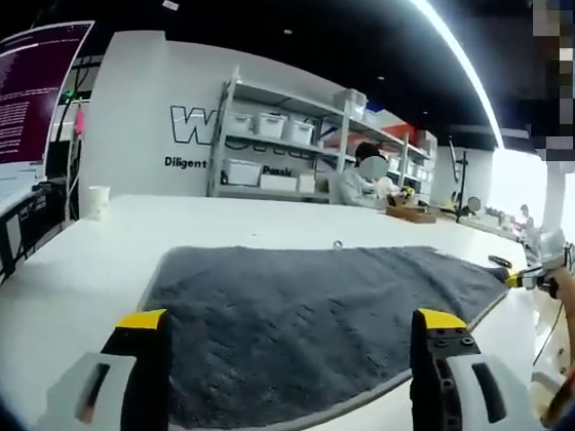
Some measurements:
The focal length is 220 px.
- Report the depth value at the surface at 177,191. [feet] No need to be exact. Spell it out.
- Eight feet.
- Are the camera and the surface at 345,107 separated by more than 20 feet? Yes or no?
- No.
- I'd like the distance from the camera to the surface at 380,53. [feet] No need to be exact. Spell it out.
- Seven feet.
- How far is it from the surface at 177,191 over to the surface at 389,112? [feet] No need to be exact. Spell it out.
- Fourteen feet.
- I'd like the distance from the camera to the surface at 405,113. [feet] No need to be exact. Spell it out.
- Thirteen feet.
- Which is closer: the surface at 369,91, the surface at 389,112?
- The surface at 369,91.
- Need depth of the surface at 155,61 from the camera. [feet] No need to be exact. Spell it out.
- Six feet.
